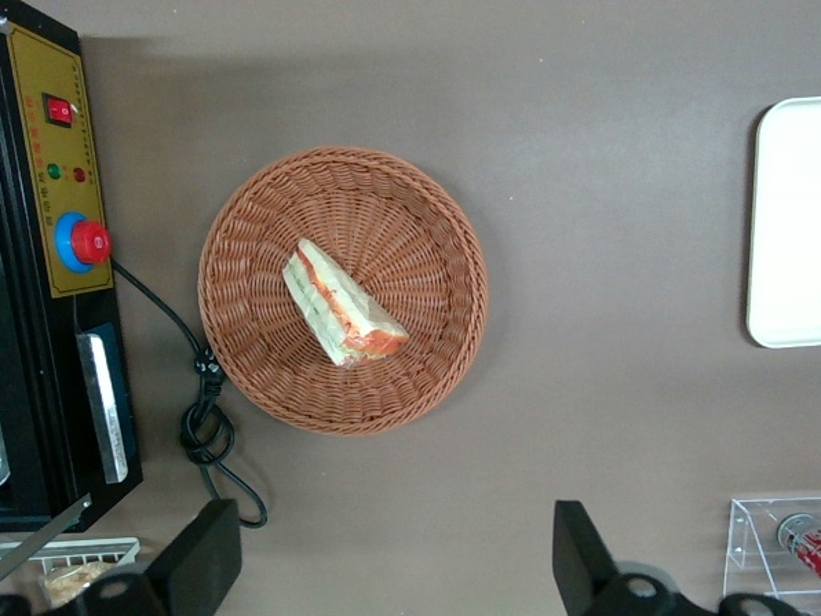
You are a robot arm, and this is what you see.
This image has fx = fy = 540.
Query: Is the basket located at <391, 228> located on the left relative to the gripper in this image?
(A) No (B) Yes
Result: B
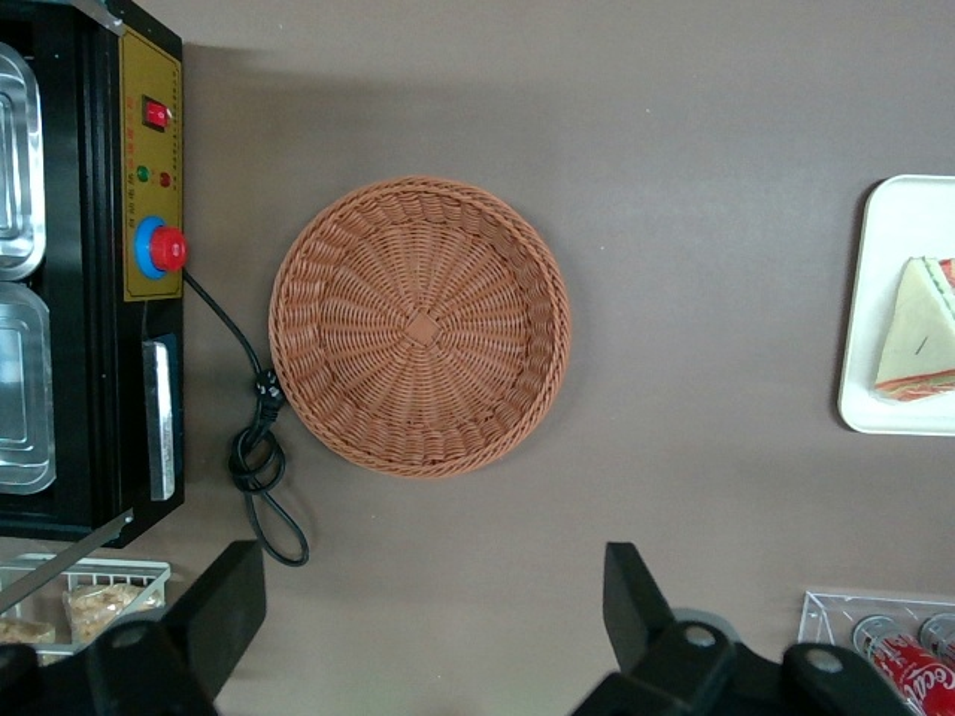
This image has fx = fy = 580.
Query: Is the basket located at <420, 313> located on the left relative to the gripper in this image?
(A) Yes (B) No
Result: A
